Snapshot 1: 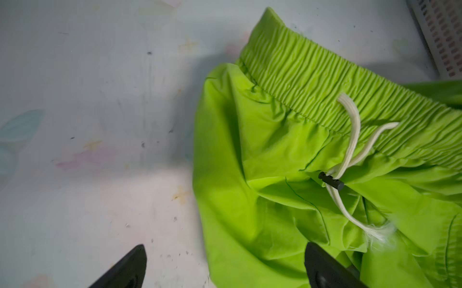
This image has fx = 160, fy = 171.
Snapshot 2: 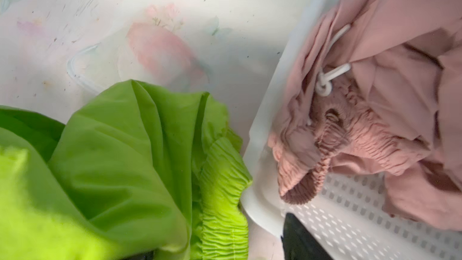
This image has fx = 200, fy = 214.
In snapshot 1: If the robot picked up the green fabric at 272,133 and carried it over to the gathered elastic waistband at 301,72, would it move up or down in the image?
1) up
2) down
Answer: 1)
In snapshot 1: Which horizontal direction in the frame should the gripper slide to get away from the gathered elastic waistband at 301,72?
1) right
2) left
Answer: 2)
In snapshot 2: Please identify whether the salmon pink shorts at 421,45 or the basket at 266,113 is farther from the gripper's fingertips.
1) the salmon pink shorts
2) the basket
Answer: 1)
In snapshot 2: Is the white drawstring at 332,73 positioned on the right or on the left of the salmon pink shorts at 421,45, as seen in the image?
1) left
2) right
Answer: 1)
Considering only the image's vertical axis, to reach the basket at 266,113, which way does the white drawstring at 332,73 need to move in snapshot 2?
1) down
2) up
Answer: 1)
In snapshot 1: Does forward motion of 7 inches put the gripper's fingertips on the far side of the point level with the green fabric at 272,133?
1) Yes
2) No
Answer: 1)
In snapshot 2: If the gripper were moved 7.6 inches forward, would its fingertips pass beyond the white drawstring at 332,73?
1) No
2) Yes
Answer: 2)
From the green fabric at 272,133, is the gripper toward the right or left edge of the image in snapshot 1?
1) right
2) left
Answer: 2)
